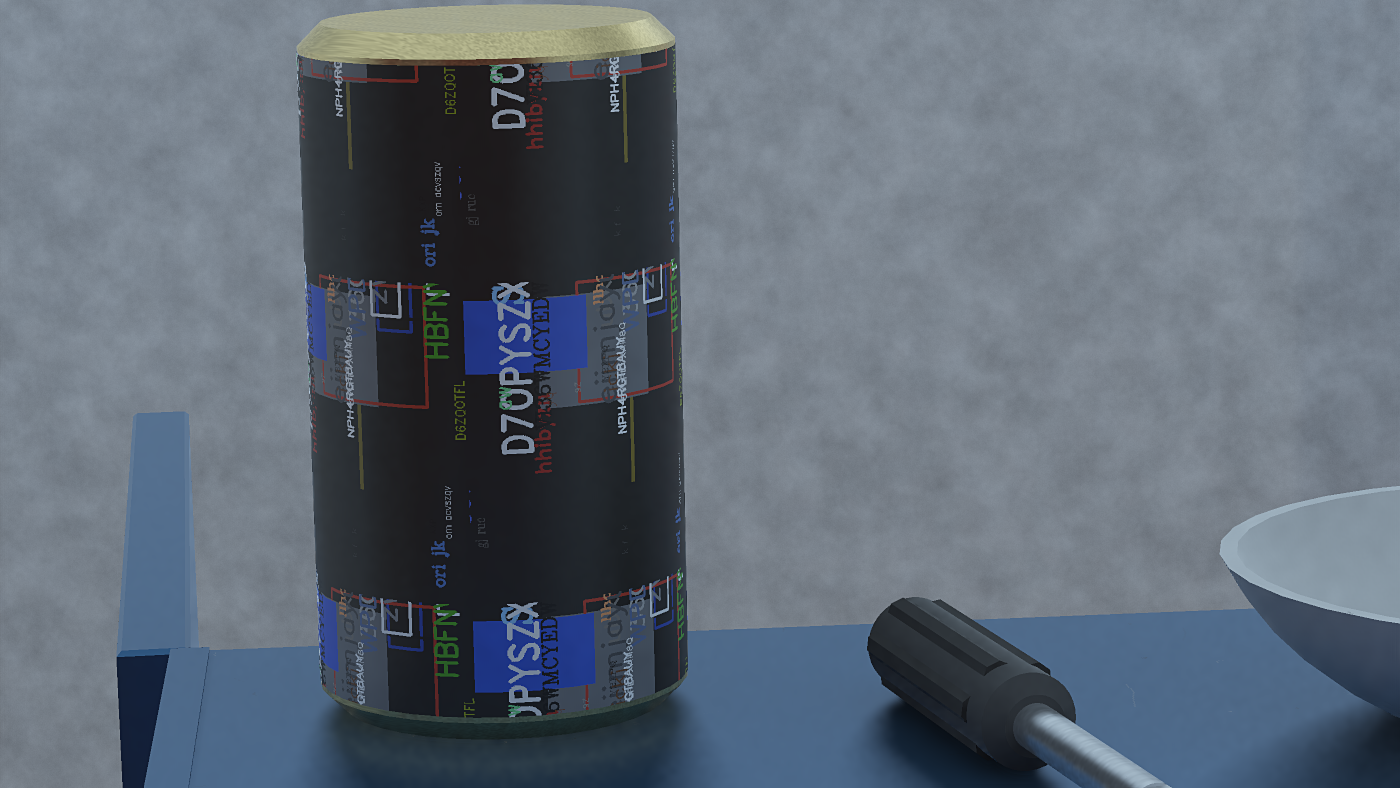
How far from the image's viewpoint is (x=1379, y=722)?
2.189 ft

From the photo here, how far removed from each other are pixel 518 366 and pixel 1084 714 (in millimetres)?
118

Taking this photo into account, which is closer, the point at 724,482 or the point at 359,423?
the point at 359,423

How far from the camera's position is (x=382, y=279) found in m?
0.653

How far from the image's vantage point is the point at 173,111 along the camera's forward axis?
14.288 feet

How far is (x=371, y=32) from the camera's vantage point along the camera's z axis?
651mm

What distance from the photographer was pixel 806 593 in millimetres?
4321

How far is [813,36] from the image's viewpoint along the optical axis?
4.206 m

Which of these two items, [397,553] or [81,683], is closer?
[397,553]

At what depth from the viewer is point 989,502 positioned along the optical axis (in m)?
4.264

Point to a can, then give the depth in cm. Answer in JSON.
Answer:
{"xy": [495, 366], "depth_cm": 65.1}

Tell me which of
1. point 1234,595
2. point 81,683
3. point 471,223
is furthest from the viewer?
point 81,683

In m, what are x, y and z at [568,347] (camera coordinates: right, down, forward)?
(-0.022, -0.008, 0.654)

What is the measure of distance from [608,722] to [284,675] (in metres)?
0.073

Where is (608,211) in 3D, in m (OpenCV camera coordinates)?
(-0.015, -0.031, 0.654)

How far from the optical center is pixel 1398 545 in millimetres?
715

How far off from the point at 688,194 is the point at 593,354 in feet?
11.854

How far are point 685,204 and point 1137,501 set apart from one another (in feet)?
1.951
